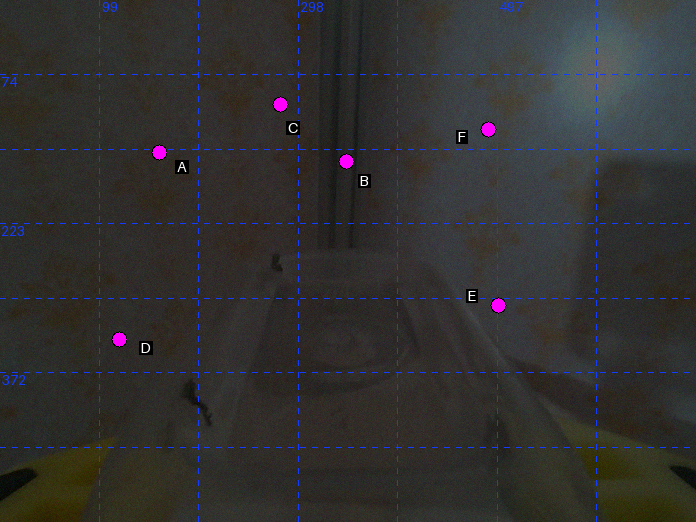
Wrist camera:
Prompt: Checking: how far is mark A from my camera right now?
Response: The depth is 28.4 centimeters.

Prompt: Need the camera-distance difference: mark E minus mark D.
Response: Mark E is farther by 9.1 centimeters.

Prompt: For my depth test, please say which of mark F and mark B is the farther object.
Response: Mark B is further.

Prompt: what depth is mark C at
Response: Roughly 35.6 centimeters from the viewpoint.

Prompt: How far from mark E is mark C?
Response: approx 26.1 centimeters

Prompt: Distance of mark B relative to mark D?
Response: Estimated: 24.7 centimeters.

